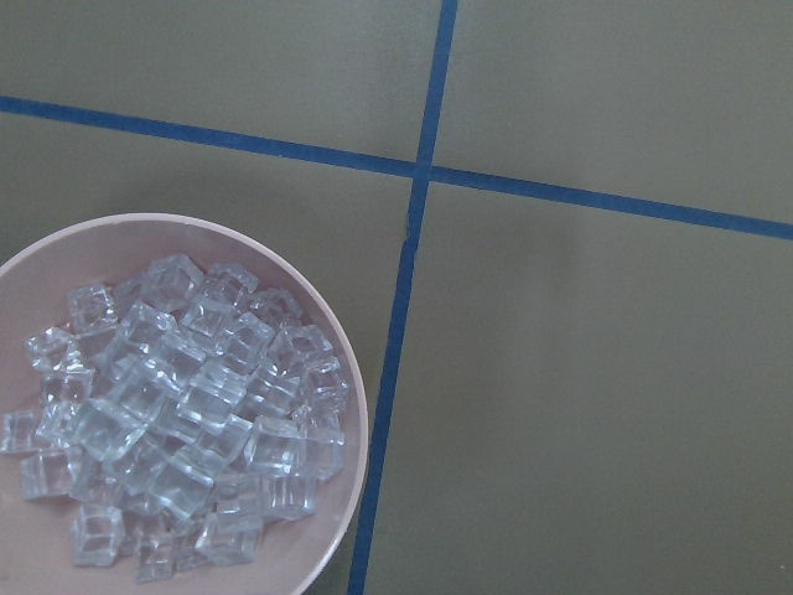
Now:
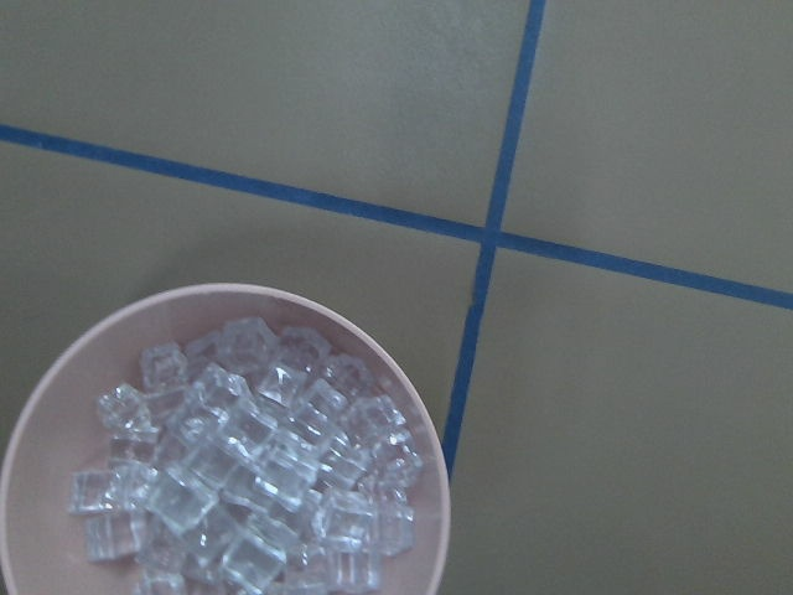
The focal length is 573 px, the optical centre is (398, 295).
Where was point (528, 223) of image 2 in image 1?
[459, 156]
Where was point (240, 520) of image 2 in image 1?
[171, 450]
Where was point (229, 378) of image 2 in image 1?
[157, 316]
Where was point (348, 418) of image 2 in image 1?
[277, 348]
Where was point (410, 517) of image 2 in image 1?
[341, 442]
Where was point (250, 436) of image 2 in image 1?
[178, 370]
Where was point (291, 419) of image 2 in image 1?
[220, 353]
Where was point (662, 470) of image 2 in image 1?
[602, 394]
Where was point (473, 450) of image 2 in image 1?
[414, 383]
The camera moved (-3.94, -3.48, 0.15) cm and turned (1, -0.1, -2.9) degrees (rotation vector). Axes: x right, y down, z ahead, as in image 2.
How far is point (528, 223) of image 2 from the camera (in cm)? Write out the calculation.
In image 1: (459, 156)
Lens distortion: small
With the camera's turn undone = (459, 156) rotated by (-1, 0.1, 2.9) degrees = (466, 170)
Shift in x = 466 - 528 = -62 px
Pixels from centre = 466 - 398 = 68 px
Depth = (focal length * move right - pixels from centre * move ahead) / shift = (573 * (-3.94) - 68 * 0.15) / (-62) = (-2257.62 - 10.2) / (-62) = -2267.82 / (-62) = 36.6 cm
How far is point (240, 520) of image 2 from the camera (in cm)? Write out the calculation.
In image 1: (171, 450)
Lens distortion: small
With the camera's turn undone = (171, 450) rotated by (-1, 0.1, 2.9) degrees = (163, 449)
Shift in x = 163 - 240 = -77 px
Pixels from centre = 163 - 398 = -235 px
Depth = (focal length * move right - pixels from centre * move ahead) / shift = (573 * (-3.94) - (-235) * 0.15) / (-77) = (-2257.62 - (-35.25)) / (-77) = -2222.37 / (-77) = 28.9 cm
